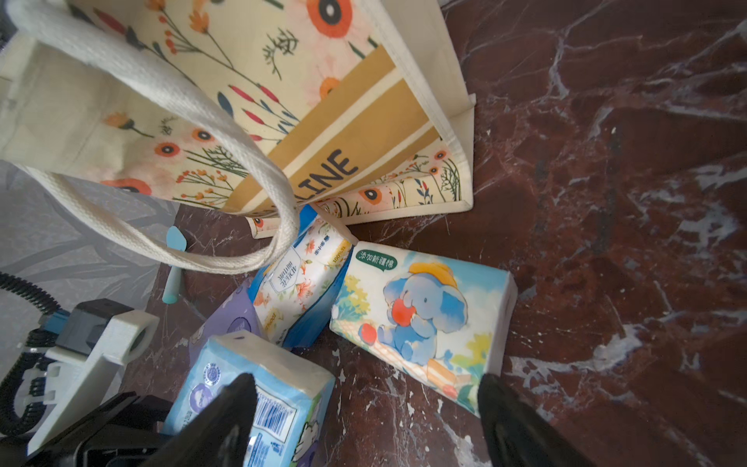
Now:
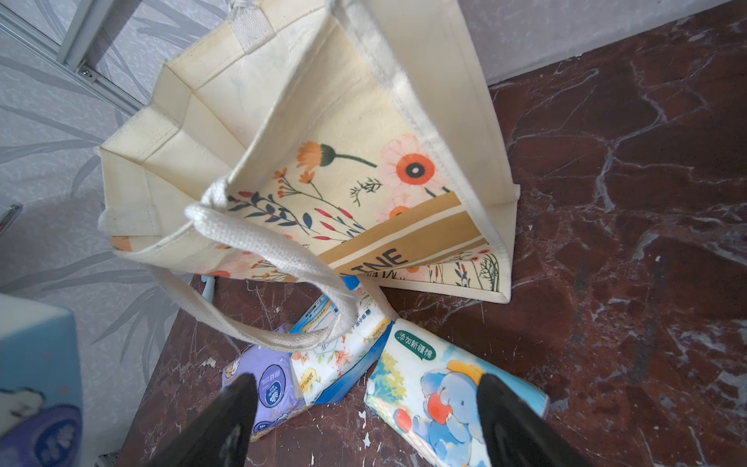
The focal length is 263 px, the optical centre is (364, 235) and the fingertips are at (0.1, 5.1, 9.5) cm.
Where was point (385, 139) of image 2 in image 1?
out of view
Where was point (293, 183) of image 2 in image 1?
[182, 28]
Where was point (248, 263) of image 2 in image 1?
[171, 173]
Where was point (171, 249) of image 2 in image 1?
[34, 113]
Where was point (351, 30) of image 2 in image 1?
out of view
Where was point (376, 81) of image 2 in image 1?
out of view
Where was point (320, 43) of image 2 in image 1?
out of view
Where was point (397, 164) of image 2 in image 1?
[307, 2]
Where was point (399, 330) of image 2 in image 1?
[360, 250]
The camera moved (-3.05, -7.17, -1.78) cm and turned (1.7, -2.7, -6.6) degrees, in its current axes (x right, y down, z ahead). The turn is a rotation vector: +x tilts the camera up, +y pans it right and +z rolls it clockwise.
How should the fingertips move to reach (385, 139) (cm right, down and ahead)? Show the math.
In image 1: out of view, so can't triangulate
Depth by eye ~ 14.1 cm
Right of the camera ~ 1.1 cm
Down from the camera ~ -4.8 cm
Offset = (right, down, depth) - fingertips = (1.1, -4.8, 14.1) - (0.1, 5.1, 9.5) = (1.0, -9.9, 4.6) cm
Between the fingers? no
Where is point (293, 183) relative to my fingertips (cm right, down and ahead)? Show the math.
In image 1: (182, 28)
Lens distortion: small
Corrected for the turn = (182, 28) rotated by (-1.7, 2.7, 6.6) degrees = (227, 28)
Disparity in y = 28 - 183 = -155 px
Pixels from centre = 28 - 235 = -207 px
Depth = (focal length * move down - pixels from centre * move ahead) / disparity = (263 * (-7.17) - (-207) * (-1.78)) / (-155) = (-1885.71 - 368.46) / (-155) = -2254.17 / (-155) = 14.5 cm
Right of the camera ~ -4.0 cm
Down from the camera ~ -2.7 cm
Offset = (right, down, depth) - fingertips = (-4.0, -2.7, 14.5) - (0.1, 5.1, 9.5) = (-4.1, -7.8, 5.0) cm
Between the fingers? no
